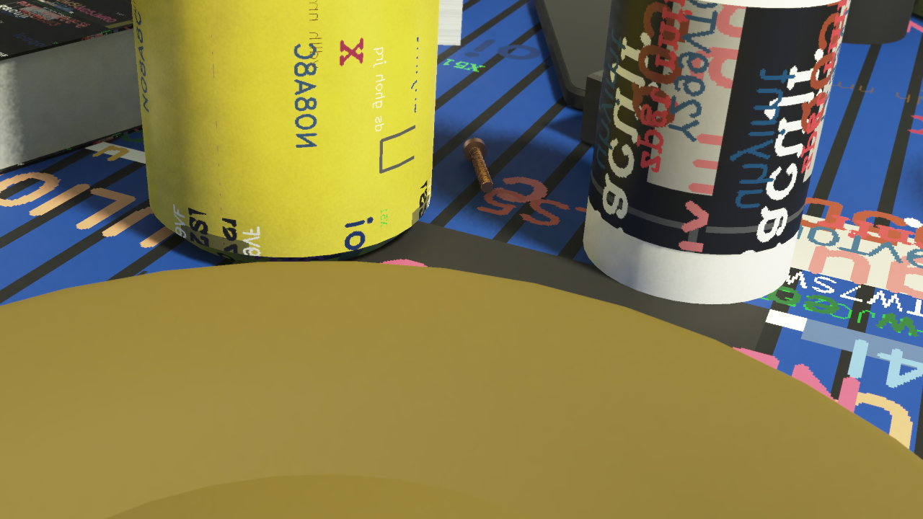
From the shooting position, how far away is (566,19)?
48.4 centimetres

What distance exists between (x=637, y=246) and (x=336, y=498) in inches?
4.60

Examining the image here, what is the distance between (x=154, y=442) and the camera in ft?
0.735

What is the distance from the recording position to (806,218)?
13.64 inches

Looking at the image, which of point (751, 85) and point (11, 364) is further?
point (751, 85)

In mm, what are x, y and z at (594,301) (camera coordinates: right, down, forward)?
(29, 9, 250)

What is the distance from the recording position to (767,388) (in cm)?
22.7

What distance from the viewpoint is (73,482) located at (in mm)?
214

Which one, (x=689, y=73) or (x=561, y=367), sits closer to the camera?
(x=561, y=367)

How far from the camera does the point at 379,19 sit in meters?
0.274

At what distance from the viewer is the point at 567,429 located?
0.755 ft

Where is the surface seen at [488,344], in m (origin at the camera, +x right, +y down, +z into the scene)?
(0.006, 0.019, 0.245)

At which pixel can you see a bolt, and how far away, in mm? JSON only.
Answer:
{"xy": [477, 157], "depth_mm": 359}

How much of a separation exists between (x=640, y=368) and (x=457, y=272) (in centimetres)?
4.9

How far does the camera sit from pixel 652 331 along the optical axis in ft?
0.794

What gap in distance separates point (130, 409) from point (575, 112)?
0.757 feet

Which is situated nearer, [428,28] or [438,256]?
[428,28]

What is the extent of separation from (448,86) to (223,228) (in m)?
0.158
